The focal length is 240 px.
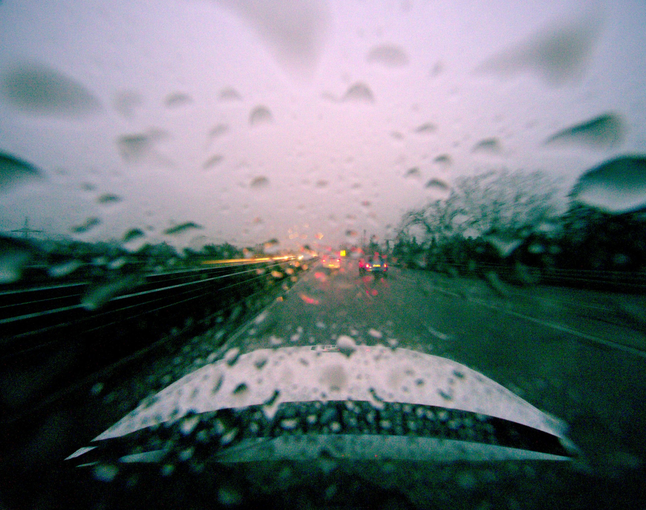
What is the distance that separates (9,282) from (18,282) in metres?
0.41

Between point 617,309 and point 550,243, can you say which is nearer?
point 617,309

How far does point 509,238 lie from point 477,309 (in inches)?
723

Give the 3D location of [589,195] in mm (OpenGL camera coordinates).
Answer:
(33800, 7428, -31141)

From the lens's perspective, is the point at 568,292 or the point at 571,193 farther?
the point at 571,193

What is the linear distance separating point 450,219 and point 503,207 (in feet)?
21.2

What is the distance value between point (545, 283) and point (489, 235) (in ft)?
70.5

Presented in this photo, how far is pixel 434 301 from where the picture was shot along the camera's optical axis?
24.6 feet

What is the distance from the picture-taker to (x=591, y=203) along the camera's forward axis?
99.9 feet

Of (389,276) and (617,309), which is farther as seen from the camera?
(389,276)

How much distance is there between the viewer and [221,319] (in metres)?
5.90

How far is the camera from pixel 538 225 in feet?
76.7

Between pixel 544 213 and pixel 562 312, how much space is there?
22.2 m

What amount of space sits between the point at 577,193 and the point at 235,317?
44.3 meters

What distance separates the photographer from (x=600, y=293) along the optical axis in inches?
350

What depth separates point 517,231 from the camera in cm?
1907

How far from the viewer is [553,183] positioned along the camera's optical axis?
27228mm

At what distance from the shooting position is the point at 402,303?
718cm

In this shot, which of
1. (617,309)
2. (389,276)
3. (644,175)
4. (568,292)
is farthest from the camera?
(644,175)

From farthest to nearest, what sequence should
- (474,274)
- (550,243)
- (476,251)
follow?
(476,251), (550,243), (474,274)

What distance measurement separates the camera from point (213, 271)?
868 cm

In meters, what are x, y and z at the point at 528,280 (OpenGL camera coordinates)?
(10.92, -1.43, -13.14)

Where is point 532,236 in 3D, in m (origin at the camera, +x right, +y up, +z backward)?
(16.20, 1.30, -19.11)
